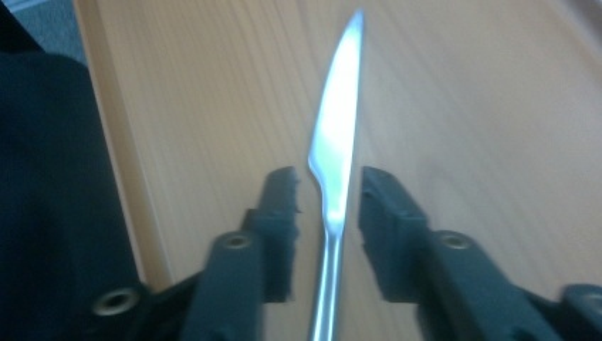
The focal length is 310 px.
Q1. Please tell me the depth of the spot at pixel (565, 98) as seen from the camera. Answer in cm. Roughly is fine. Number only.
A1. 16

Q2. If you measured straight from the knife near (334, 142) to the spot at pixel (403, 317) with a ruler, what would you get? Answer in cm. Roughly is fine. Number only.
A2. 9

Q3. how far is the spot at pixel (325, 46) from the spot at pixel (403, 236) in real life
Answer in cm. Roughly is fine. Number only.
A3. 13

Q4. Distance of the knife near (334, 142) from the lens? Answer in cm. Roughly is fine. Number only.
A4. 16

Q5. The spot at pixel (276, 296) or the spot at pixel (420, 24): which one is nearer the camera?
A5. spot at pixel (276, 296)

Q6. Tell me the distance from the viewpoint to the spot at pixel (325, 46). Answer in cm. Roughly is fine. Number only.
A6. 18

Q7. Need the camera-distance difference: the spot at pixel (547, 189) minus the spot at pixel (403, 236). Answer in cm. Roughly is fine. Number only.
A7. 8

